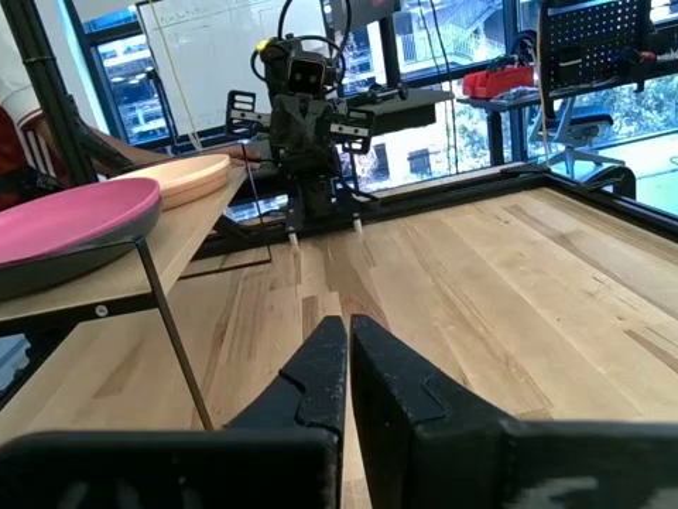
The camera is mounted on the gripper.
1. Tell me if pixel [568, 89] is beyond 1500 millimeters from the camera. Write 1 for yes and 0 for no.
1
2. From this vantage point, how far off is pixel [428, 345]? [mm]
Looks like 423 millimeters.
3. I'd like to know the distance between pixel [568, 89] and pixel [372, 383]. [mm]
approx 2664 millimeters
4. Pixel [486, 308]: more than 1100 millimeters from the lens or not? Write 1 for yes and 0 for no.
0
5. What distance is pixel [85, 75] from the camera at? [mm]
The camera is 3195 millimeters from pixel [85, 75].
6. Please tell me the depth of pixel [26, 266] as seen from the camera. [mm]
It's roughly 265 millimeters from the lens.
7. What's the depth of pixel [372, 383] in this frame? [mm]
Roughly 78 millimeters.
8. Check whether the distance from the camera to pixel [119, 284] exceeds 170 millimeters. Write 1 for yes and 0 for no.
1
